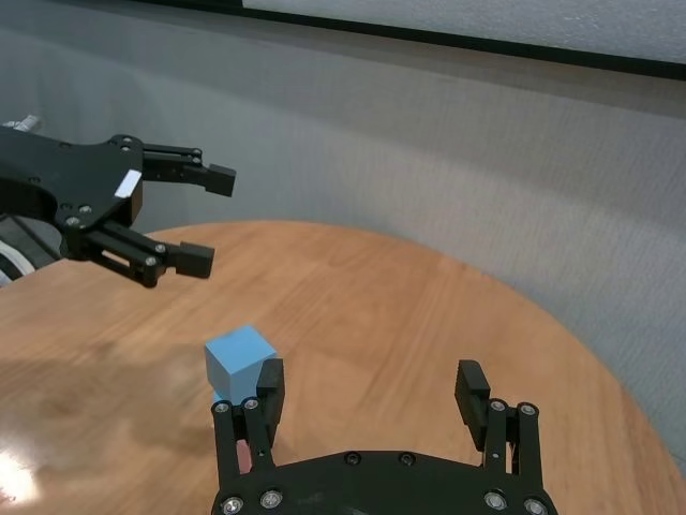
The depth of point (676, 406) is 430 mm.
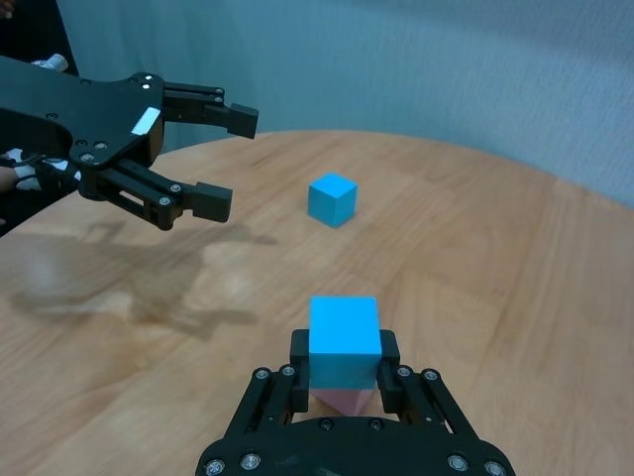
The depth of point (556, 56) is 386 mm.
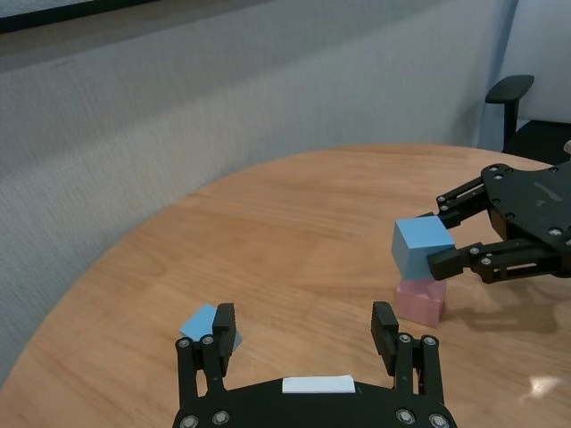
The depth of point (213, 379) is 128 mm.
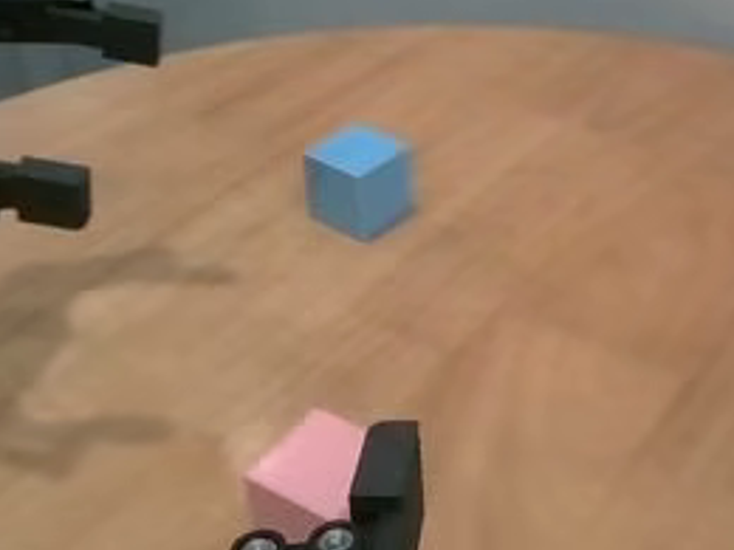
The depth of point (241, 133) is 521 mm.
